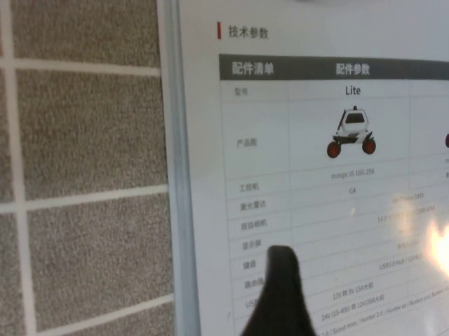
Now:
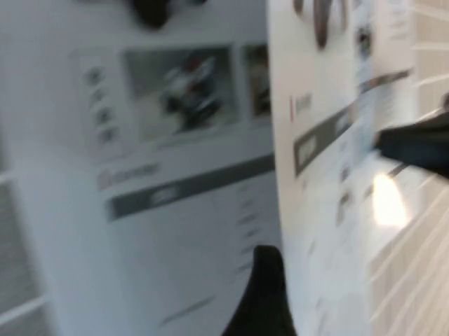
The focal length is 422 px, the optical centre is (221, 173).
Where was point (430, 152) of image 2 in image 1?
out of view
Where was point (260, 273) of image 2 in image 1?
on the gripper
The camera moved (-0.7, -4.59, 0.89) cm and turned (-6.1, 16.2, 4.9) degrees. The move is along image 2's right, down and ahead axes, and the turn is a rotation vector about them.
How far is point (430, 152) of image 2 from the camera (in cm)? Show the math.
Match in image 1: out of view, so can't triangulate
Estimated depth ≈ 33.2 cm
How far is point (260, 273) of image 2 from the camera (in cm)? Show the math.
Match in image 1: it moves with the camera, so can't triangulate
Estimated depth ≈ 9.5 cm
